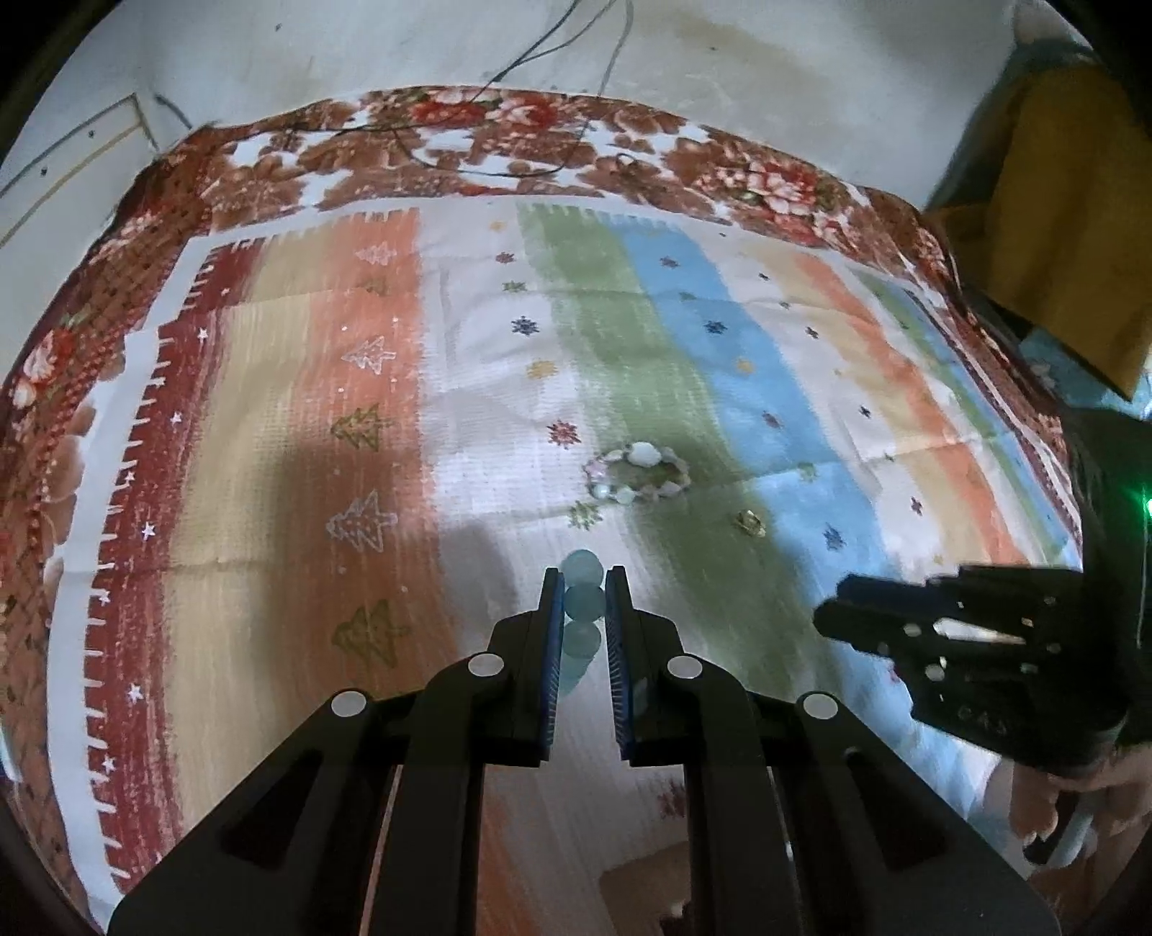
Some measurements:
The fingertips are 4 inches off the table.
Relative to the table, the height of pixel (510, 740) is 6 inches.
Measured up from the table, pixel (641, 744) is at 6 inches.
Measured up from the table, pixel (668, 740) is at 6 inches.
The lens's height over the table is 9 inches.
